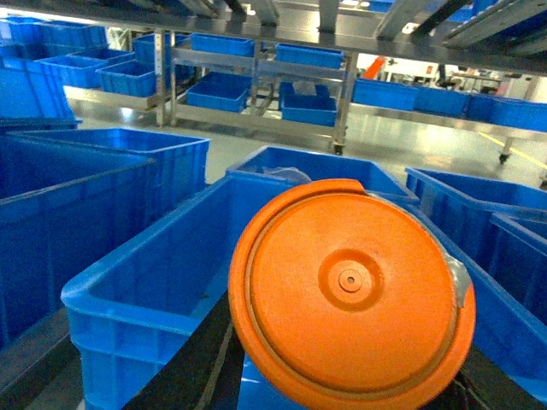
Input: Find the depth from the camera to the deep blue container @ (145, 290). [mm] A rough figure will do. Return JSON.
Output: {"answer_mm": 303}
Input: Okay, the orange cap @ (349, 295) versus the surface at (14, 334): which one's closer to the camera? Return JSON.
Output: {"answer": "orange cap @ (349, 295)"}
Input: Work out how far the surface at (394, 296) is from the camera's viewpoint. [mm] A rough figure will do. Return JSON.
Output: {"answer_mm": 64}
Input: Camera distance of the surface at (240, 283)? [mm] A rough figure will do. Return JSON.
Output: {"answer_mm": 66}
